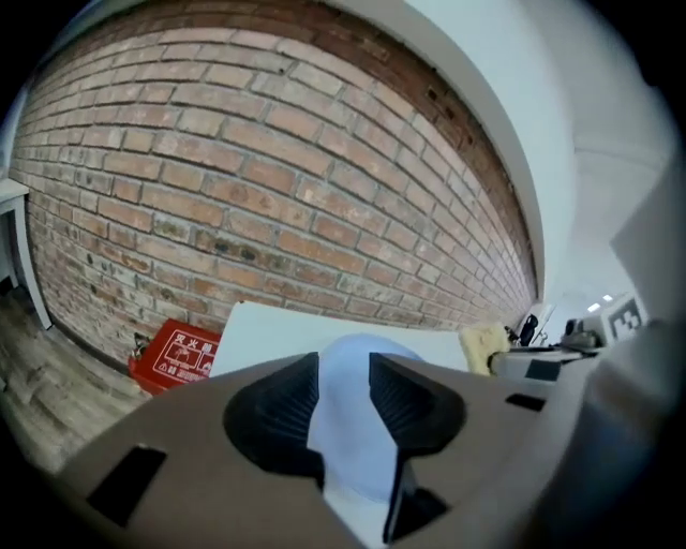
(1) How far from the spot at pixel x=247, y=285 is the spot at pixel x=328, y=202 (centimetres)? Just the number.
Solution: 28.7
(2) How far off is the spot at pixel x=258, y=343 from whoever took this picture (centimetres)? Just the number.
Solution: 20.8
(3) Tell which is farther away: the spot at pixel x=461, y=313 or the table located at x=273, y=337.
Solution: spot at pixel x=461, y=313
